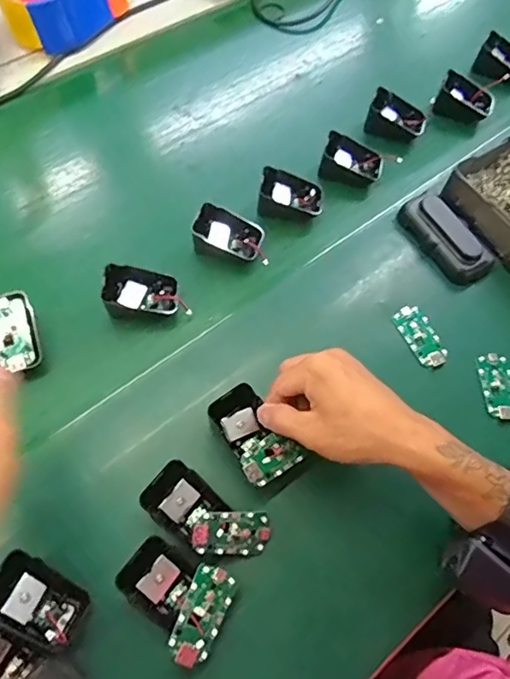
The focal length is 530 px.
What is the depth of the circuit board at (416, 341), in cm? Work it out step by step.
Opposite edges: (401, 307), (441, 367)
Actual size: about 6.9 cm
Size in the image = sqrt((441 - 401)^2 + (367 - 307)^2) = 72 px
Distance = focal length * actual size / size in the image = 530 * 6.9 / 72 = 50.8 cm
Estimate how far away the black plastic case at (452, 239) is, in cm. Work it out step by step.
Opposite edges: (408, 201), (480, 279)
Actual size: about 11.0 cm
Size in the image = sqrt((480 - 408)^2 + (279 - 201)^2) = 106 px
Distance = focal length * actual size / size in the image = 530 * 11.0 / 106 = 55.0 cm
